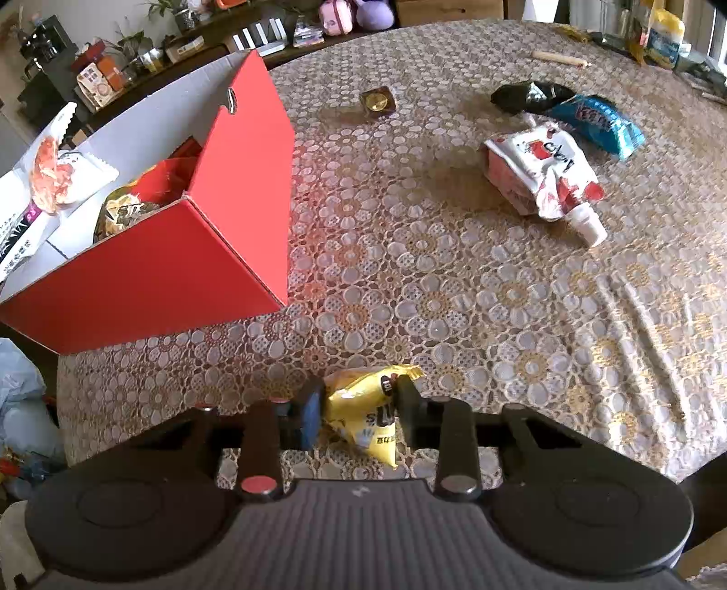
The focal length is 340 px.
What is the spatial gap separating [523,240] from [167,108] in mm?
343

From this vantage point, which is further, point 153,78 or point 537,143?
point 153,78

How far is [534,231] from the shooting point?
0.210m

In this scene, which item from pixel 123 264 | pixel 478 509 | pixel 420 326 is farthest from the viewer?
pixel 420 326

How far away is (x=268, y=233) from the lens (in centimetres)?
21.3

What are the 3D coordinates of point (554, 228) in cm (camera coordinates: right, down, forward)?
(13.2, -4.7, 20.8)

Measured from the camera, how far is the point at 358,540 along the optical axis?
0.043 metres

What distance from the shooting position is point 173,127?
28.4cm

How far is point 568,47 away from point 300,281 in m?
0.534

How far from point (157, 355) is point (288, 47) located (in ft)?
5.753

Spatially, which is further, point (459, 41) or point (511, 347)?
point (459, 41)

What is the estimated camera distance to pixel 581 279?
0.186 metres

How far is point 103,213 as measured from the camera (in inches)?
6.29

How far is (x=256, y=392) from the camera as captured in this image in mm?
197

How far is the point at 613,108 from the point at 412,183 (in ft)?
0.698

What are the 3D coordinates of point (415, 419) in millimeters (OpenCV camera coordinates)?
(15, 37, 95)

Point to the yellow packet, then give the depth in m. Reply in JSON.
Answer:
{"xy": [368, 405], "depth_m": 0.125}

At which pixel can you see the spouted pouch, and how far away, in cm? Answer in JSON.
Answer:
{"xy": [541, 174], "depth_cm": 19.5}

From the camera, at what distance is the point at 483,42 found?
0.378m
